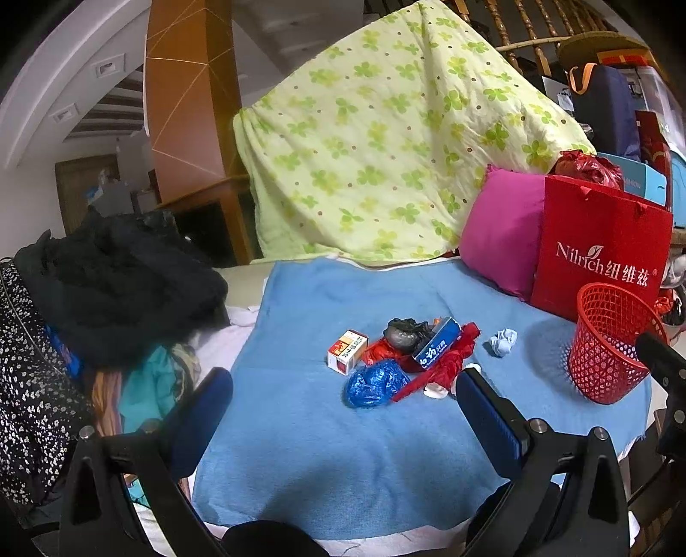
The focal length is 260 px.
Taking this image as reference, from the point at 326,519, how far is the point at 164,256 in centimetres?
66.2

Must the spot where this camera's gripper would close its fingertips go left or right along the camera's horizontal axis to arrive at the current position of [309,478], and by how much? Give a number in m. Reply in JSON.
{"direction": "left", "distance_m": 0.046}

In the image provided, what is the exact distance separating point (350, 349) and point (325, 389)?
0.295 feet

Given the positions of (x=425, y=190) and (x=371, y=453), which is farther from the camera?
(x=425, y=190)

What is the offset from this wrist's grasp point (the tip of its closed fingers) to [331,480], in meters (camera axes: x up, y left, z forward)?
(-0.224, 0.015, 0.166)

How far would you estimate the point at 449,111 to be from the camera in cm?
76.9

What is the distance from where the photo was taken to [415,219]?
105.0 cm

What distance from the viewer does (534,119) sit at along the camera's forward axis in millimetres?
528

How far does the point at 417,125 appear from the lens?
3.146 ft

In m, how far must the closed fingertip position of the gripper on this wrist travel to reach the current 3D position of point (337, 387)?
0.36

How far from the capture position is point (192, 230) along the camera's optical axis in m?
1.02

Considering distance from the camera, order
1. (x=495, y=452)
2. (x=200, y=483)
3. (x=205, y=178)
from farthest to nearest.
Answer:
(x=205, y=178) → (x=200, y=483) → (x=495, y=452)

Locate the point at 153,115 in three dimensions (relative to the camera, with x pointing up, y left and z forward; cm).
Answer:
(82.4, 87.4, 75.6)

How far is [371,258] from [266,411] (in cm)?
70.6

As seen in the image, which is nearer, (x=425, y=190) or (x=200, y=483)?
(x=200, y=483)

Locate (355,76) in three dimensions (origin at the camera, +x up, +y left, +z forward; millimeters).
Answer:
(994, -60, 892)

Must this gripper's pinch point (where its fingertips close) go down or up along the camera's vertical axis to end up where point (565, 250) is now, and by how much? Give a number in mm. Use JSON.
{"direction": "up", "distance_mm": 127}

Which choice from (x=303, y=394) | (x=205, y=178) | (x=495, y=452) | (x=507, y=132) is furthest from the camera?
(x=205, y=178)

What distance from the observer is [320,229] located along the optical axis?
3.445ft

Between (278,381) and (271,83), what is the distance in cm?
429.9

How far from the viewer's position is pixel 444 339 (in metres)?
0.40

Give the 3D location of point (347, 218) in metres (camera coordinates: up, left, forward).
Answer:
(0.311, -0.021, 1.052)

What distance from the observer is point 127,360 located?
42.5cm

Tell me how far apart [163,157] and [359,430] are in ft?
4.18

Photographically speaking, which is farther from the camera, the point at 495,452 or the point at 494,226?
the point at 494,226

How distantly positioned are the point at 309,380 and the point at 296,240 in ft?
2.68

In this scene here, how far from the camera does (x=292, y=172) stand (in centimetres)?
104.4
